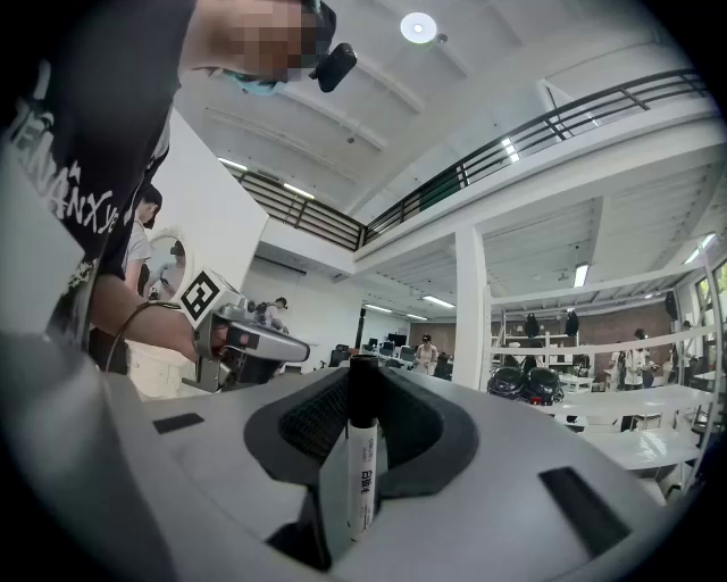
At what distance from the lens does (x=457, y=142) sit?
2757 mm

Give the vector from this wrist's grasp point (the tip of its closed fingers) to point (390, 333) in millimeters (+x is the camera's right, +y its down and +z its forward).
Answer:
(935, 1588, 5792)

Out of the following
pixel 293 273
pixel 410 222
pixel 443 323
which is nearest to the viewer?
pixel 410 222

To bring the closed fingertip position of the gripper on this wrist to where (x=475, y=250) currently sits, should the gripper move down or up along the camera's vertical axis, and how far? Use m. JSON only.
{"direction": "up", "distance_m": 0.414}

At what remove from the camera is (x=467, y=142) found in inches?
105.82

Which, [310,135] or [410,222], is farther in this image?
[310,135]

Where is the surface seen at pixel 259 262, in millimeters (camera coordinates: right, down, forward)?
(-2555, -615, 3820)

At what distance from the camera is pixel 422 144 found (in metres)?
2.912

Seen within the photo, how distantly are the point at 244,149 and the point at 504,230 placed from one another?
7.398m

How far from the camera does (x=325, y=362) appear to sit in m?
4.379

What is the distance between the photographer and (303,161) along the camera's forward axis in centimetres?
465.8

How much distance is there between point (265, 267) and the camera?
3890mm

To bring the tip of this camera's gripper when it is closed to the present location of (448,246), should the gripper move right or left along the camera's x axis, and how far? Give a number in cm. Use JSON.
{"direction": "right", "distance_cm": 110.9}

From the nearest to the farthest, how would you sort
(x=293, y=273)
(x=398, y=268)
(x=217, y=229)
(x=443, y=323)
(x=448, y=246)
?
(x=217, y=229) < (x=448, y=246) < (x=398, y=268) < (x=293, y=273) < (x=443, y=323)

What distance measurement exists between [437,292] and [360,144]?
15.411ft

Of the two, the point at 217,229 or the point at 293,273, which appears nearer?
the point at 217,229

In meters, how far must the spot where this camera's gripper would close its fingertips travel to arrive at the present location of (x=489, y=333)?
1.683

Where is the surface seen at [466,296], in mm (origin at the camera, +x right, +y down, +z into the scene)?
(967, 85, 1484)

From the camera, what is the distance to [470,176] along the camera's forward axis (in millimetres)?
1864

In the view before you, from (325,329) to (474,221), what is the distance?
4.132 meters

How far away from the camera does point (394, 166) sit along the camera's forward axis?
3.601m

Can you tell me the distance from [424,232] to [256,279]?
3776 millimetres

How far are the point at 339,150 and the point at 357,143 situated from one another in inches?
23.63

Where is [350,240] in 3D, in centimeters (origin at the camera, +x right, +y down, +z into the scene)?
(-31.7, -110.5, 397.6)

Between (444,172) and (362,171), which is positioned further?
(362,171)

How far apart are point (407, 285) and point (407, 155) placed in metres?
3.265

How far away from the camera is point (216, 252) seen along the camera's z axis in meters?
1.183
